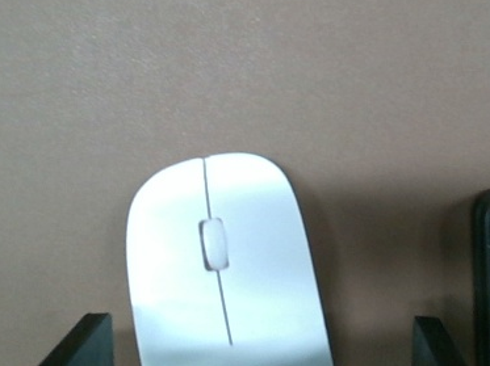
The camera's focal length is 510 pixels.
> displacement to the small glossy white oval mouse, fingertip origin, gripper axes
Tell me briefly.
Estimate: 1.0 cm to the left, 0.9 cm up and 0.5 cm back.
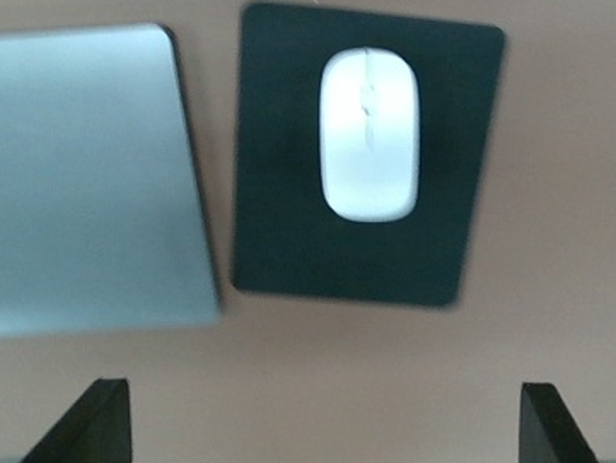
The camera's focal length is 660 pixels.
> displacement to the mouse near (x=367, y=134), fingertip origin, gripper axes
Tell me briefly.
Estimate: 0.9 cm to the right, 4.8 cm up and 25.7 cm forward.
